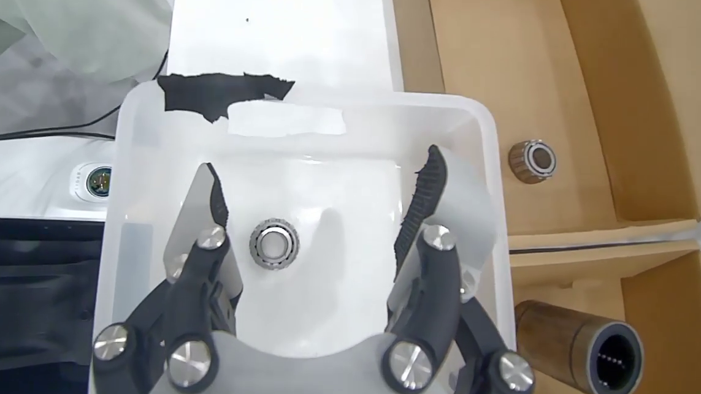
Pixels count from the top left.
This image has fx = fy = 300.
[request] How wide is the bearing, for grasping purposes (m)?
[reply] 0.036
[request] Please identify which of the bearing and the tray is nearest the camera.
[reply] tray
